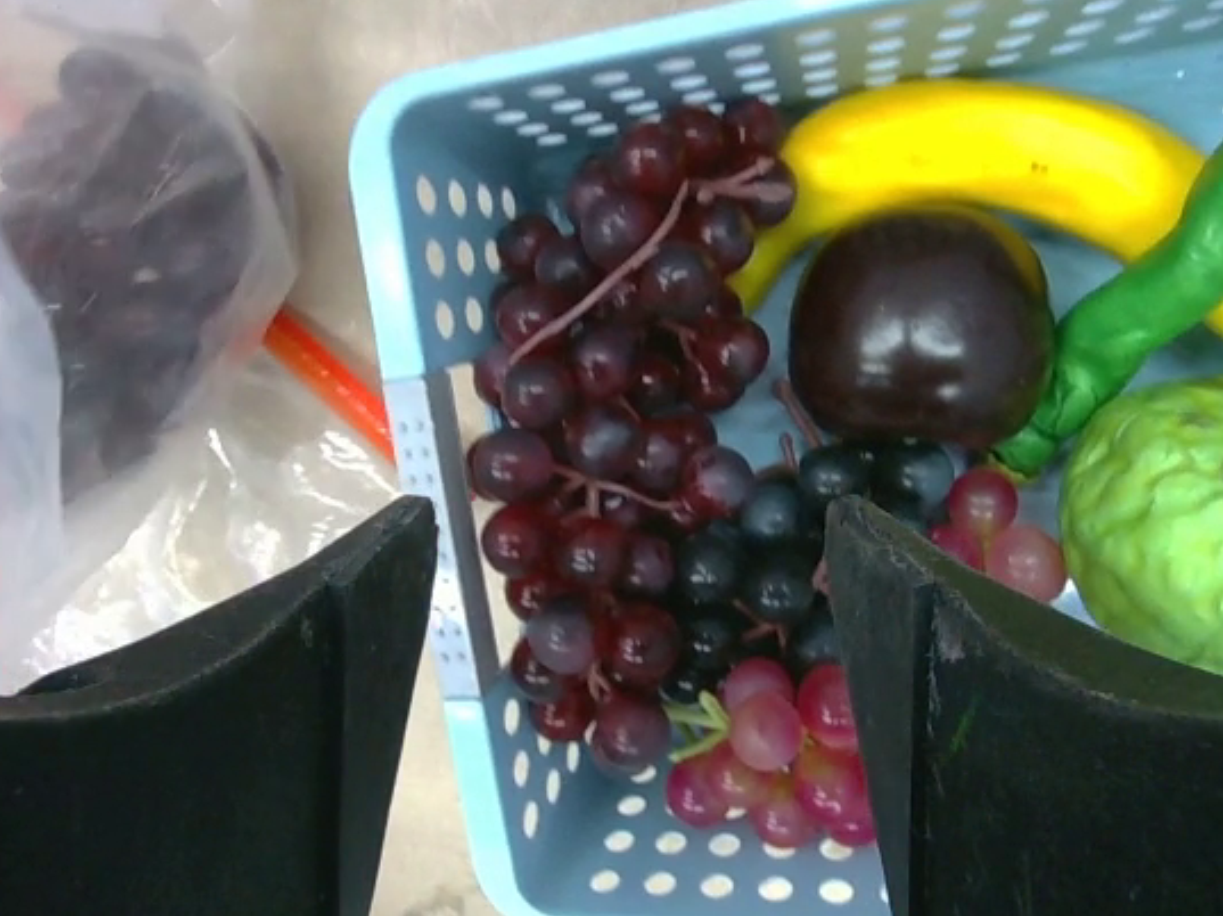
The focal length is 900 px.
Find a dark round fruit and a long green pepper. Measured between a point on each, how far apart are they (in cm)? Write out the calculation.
Dark round fruit: pixel (918, 331), depth ≈ 20.0 cm
Long green pepper: pixel (1203, 251), depth ≈ 18.7 cm
Difference across the image ≈ 5.9 cm
Depth difference = 20.0 - 18.7 = 1.3 cm
Straight-line distance = √(difference across the image² + depth difference²) = √(5.9² + 1.3²) = 6.0 cm
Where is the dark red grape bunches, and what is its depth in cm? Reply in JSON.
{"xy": [622, 436], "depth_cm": 21.6}
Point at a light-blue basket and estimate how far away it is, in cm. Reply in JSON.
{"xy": [413, 461], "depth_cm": 20.8}
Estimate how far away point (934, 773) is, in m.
0.10
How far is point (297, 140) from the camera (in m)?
0.29
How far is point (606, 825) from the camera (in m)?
0.25
